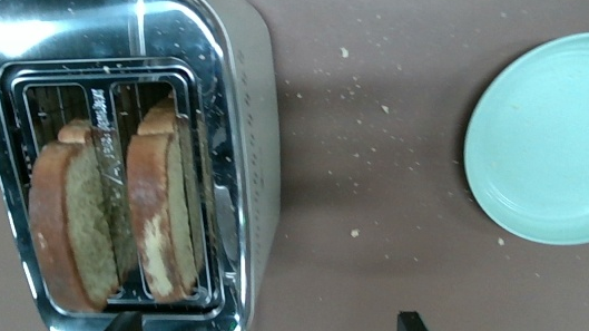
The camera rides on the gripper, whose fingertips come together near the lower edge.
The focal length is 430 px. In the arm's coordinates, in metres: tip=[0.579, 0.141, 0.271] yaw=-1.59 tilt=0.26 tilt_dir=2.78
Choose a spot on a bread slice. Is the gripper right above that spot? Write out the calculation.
Bread slice: at (66, 202)
Going straight down, the gripper lands at: (312, 127)
Error right in the image ≈ -0.114 m
Error up in the image ≈ 0.021 m, ignoring height (the point only appears below the landing spot because of the viewpoint)
Image right, in the arm's axes = (cos(yaw), sin(yaw)) = (cos(-1.59), sin(-1.59)) = (-0.019, -1.000)
Image up, in the arm's axes = (-sin(yaw), cos(yaw)) = (1.000, -0.019)
Move = error right * image right + error up * image up = -0.114 * (-0.019, -1.000) + 0.021 * (1.000, -0.019) = (0.023, 0.114) m
Target = tip + move = (0.579, 0.141) + (0.023, 0.114) = (0.602, 0.255) m
Distance to move = sqrt(0.023^2 + 0.114^2) = 0.116 m
Lined up (within 0.02 m)? 0.116 >= 0.02, so no
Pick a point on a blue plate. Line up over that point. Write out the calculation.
Blue plate: at (558, 152)
Going straight down, the gripper lands at: (312, 127)
Error right in the image ≈ 0.234 m
Error up in the image ≈ -0.022 m
Image right, in the arm's axes = (cos(yaw), sin(yaw)) = (cos(-1.59), sin(-1.59)) = (-0.019, -1.000)
Image up, in the arm's axes = (-sin(yaw), cos(yaw)) = (1.000, -0.019)
Move = error right * image right + error up * image up = 0.234 * (-0.019, -1.000) + (-0.022) * (1.000, -0.019) = (-0.026, -0.234) m
Target = tip + move = (0.579, 0.141) + (-0.026, -0.234) = (0.553, -0.093) m
Distance to move = sqrt((-0.026)^2 + (-0.234)^2) = 0.235 m
Lined up to begin with (within 0.02 m)? 0.235 >= 0.02, so no
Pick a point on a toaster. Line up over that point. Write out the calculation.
Toaster: at (90, 44)
Going straight down, the gripper lands at: (312, 127)
Error right in the image ≈ -0.109 m
Error up in the image ≈ 0.097 m
Image right, in the arm's axes = (cos(yaw), sin(yaw)) = (cos(-1.59), sin(-1.59)) = (-0.019, -1.000)
Image up, in the arm's axes = (-sin(yaw), cos(yaw)) = (1.000, -0.019)
Move = error right * image right + error up * image up = -0.109 * (-0.019, -1.000) + 0.097 * (1.000, -0.019) = (0.099, 0.107) m
Target = tip + move = (0.579, 0.141) + (0.099, 0.107) = (0.678, 0.248) m
Distance to move = sqrt(0.099^2 + 0.107^2) = 0.146 m
Lined up to begin with (within 0.02 m)? 0.146 >= 0.02, so no
